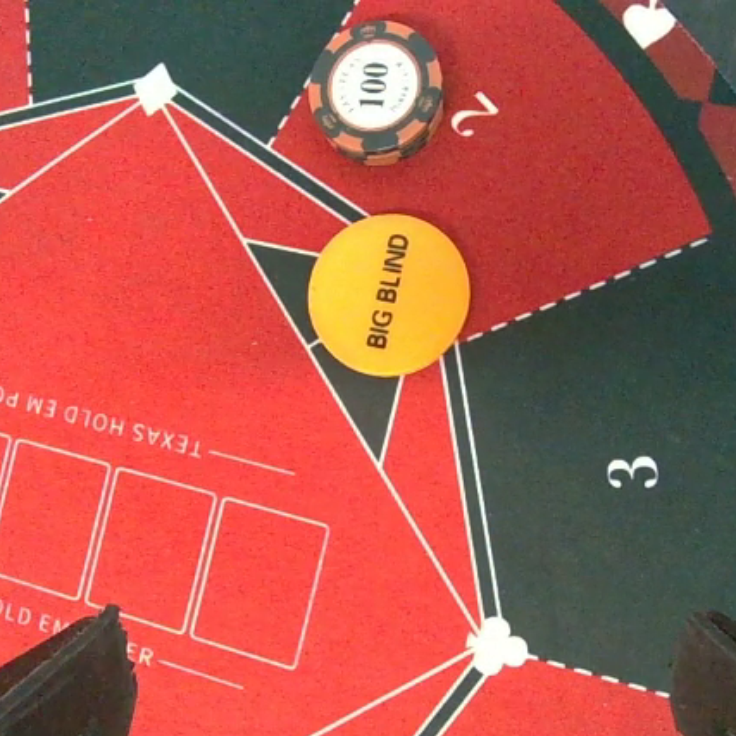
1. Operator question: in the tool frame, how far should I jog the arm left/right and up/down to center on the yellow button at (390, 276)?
Shift 0.2 cm left and 2.1 cm up.
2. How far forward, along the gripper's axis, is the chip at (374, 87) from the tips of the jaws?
Around 14.9 cm forward.
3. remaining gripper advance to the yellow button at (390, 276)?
12.8 cm in the pointing direction.
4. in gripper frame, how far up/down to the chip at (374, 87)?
The gripper should go 7.2 cm up.
